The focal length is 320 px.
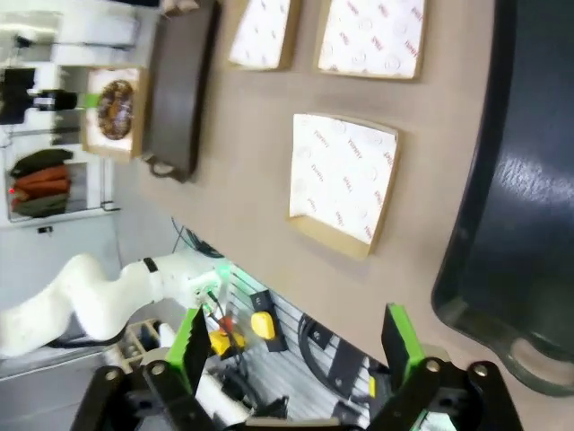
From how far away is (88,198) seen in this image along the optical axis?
3.48 meters

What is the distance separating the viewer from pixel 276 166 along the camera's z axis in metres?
0.47

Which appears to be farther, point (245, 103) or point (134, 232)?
point (134, 232)

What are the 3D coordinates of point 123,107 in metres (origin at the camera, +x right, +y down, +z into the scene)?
(-0.234, -0.164, 0.401)

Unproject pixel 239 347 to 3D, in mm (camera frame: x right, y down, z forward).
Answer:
(-131, 335, 833)

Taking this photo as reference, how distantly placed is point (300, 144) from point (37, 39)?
402.0cm

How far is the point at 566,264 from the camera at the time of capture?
215 millimetres

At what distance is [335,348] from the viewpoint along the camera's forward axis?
622 millimetres

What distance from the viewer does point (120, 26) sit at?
306.8 cm

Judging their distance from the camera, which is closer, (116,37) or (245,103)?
(245,103)

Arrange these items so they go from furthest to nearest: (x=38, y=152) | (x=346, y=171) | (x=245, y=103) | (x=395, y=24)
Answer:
(x=38, y=152) → (x=245, y=103) → (x=346, y=171) → (x=395, y=24)

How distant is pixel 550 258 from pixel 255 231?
0.41m

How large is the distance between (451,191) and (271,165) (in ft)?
0.86

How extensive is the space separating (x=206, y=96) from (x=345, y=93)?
1.025 ft

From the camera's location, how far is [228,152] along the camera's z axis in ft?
1.78

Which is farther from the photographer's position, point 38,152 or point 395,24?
point 38,152

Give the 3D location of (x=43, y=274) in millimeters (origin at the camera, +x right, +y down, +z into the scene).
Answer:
(-2998, 626, 3157)

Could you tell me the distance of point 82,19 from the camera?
2.71m

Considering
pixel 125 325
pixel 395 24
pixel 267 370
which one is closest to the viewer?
pixel 395 24

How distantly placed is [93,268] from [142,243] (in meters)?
2.74

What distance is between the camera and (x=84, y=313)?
0.60m

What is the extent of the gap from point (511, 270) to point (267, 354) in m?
0.65

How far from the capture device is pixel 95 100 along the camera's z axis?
1.379ft
